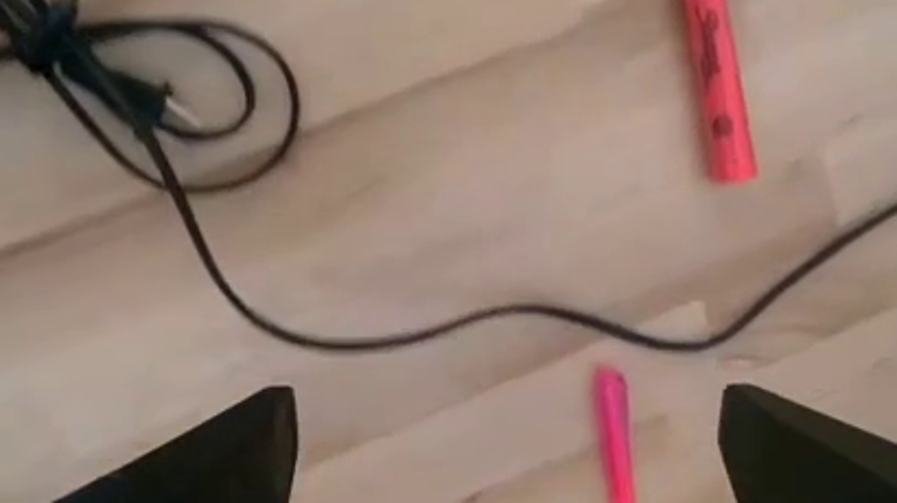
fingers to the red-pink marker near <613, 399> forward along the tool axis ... 20.4 centimeters
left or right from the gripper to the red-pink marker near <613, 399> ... right
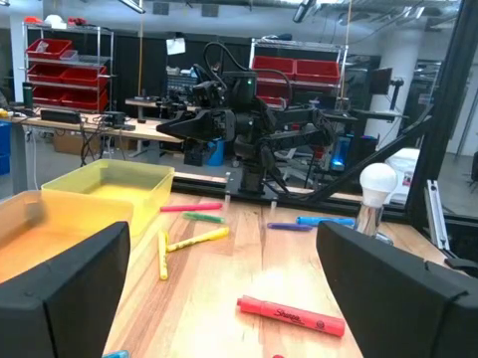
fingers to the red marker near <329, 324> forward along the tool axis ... 18.9 centimeters
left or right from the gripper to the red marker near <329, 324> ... right
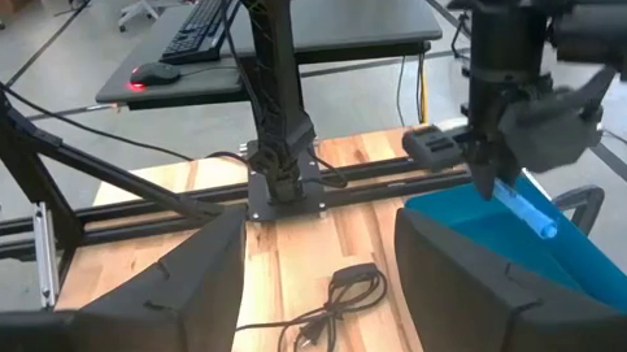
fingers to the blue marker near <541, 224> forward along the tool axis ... 24.5 centimeters
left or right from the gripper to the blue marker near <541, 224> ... right
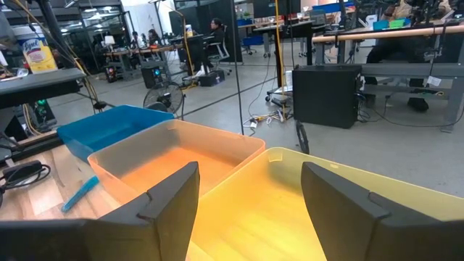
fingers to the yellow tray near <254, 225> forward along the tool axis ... 14.1 centimeters
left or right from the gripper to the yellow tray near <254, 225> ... right
